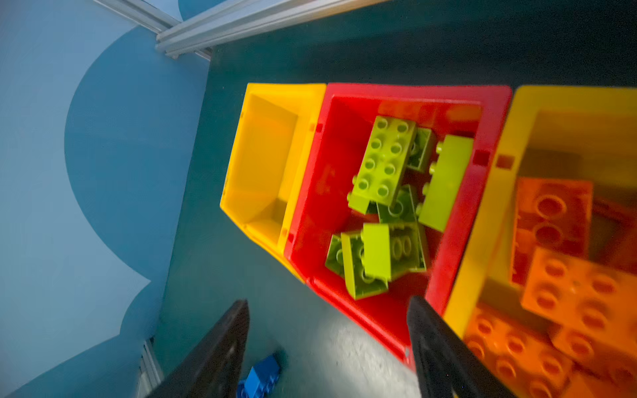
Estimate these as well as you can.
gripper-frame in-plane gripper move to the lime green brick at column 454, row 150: Right 97 mm; up 37 mm
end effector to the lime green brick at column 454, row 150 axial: 88 mm
